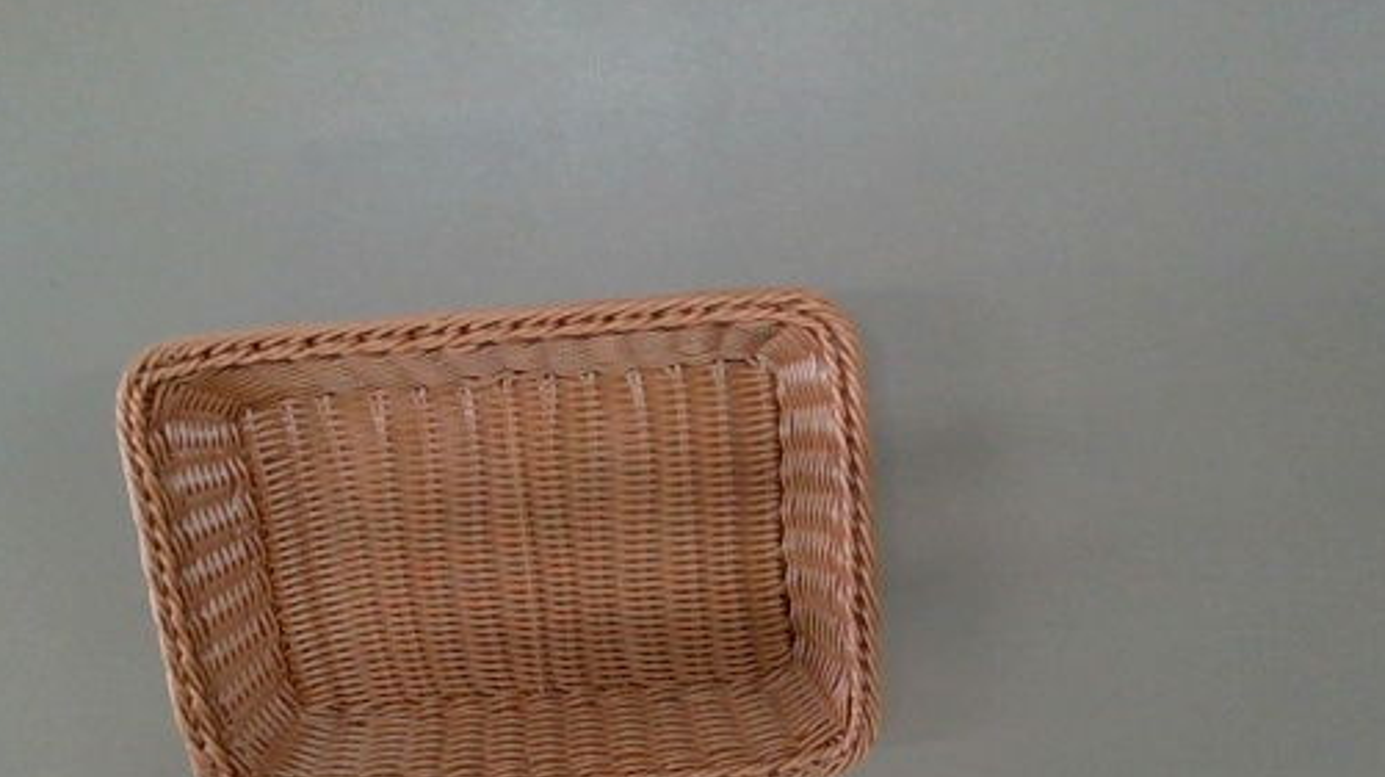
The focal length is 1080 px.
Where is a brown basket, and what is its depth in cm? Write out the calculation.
Position in the image: (521, 557)
Opposite edges: (151, 586), (870, 530)
Apparent span = sqrt((870 - 151)^2 + (586 - 530)^2) = 721 px
Physical span: about 34.0 cm
Distance = focal length * physical span / apparent span = 1080 * 34.0 / 721 = 50.9 cm
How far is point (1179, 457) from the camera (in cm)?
55.7
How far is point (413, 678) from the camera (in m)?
0.578
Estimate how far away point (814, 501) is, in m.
0.529
